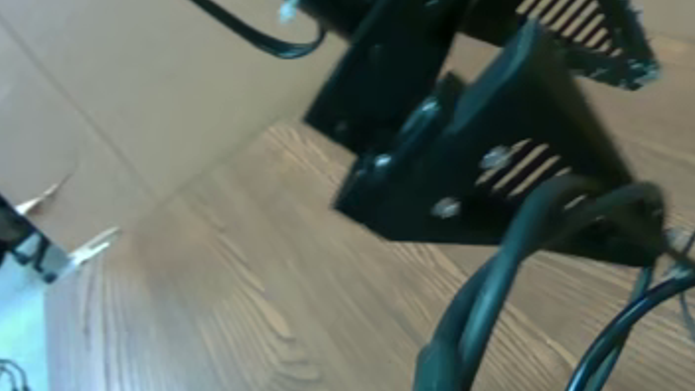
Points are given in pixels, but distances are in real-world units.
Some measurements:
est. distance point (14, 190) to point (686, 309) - 87 centimeters
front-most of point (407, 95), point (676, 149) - Point (407, 95)
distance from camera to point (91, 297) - 91 centimeters
